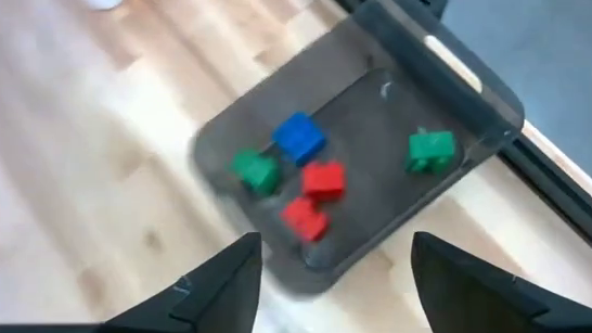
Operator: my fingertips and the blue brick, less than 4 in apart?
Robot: No
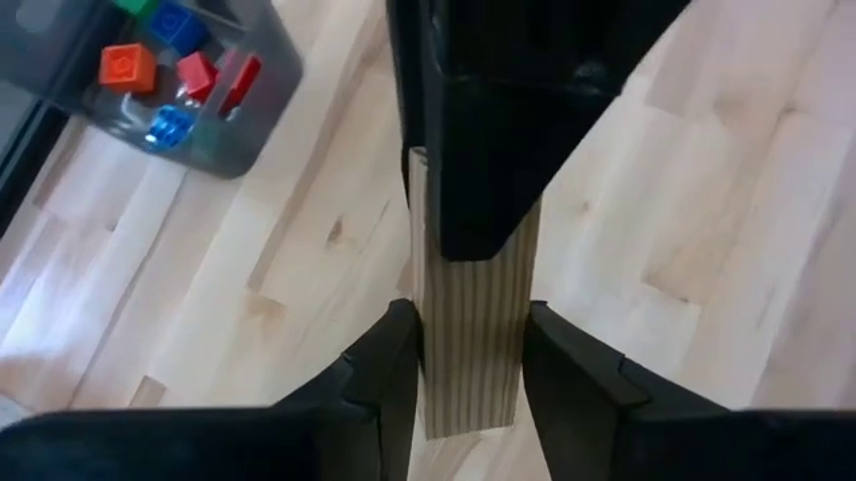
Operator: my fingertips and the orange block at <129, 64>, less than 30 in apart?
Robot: Yes
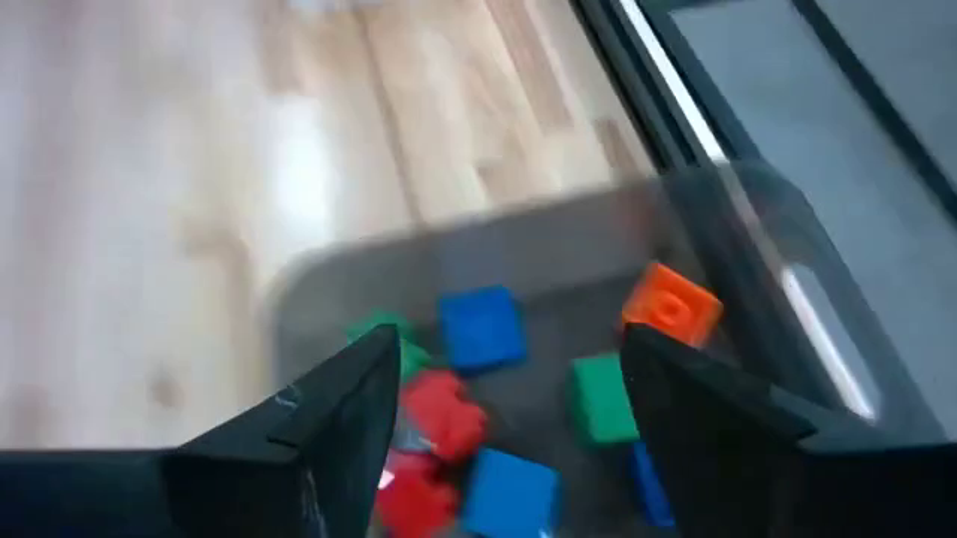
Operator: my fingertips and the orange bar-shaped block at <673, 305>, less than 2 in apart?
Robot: No
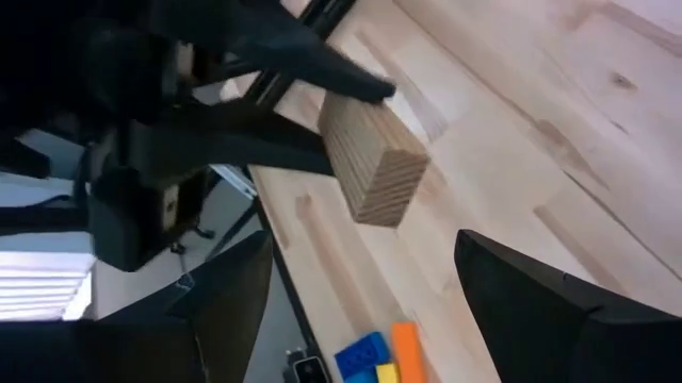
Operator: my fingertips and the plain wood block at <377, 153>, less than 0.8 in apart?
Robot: No
